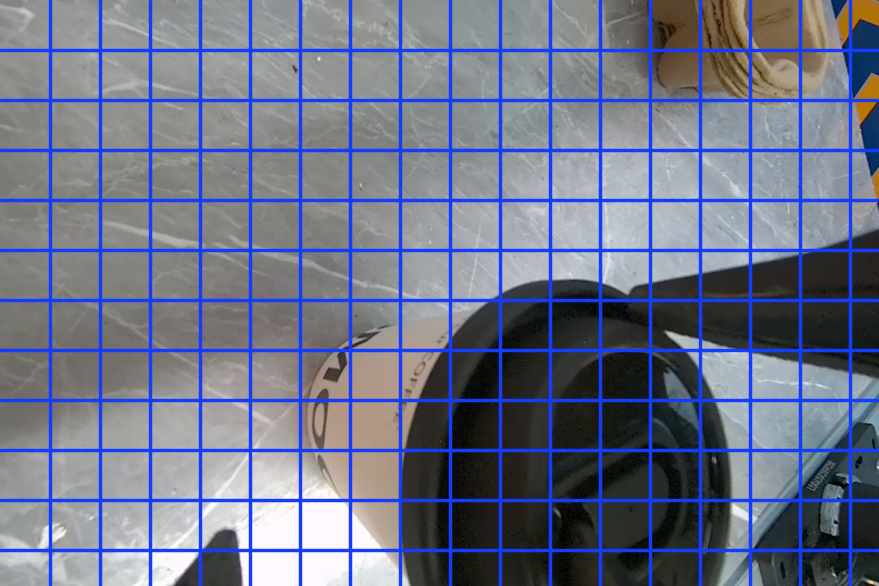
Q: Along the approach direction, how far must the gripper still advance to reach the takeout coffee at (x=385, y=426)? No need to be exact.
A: Approx. 35 millimeters
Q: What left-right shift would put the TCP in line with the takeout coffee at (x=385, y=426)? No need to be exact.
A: 3 millimeters to the left
